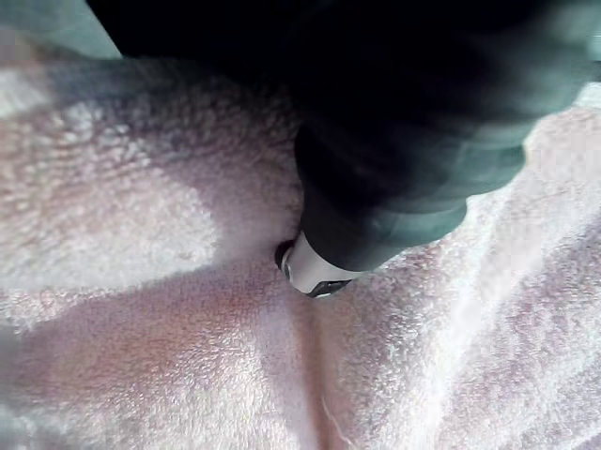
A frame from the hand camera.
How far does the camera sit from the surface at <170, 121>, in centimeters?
9.7 centimeters
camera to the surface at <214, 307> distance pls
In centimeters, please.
11.3 centimeters
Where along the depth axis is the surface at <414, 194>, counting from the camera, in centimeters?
7.2 centimeters
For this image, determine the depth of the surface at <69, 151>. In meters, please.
0.095 meters
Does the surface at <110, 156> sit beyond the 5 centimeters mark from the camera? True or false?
True
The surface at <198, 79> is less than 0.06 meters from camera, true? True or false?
False
